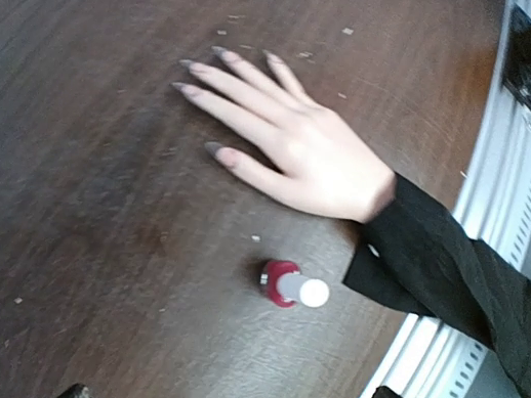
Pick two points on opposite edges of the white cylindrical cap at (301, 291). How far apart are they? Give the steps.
Real size ≈ 1.3 cm
Edge pixels: (299, 301), (306, 278)
Size in pixels = √((306 − 299)² + (301 − 278)²) = 24 px
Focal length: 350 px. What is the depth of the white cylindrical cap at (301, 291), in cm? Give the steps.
Depth = focal length × real size / size in pixels = 350 × 1.3 / 24 = 19.0 cm
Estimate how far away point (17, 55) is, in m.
0.245
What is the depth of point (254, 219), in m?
0.263
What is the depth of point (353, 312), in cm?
26.9
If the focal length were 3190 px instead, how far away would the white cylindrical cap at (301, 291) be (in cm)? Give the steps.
Depth = focal length × real size / size in pixels = 3190 × 1.3 / 24 = 172.8 cm
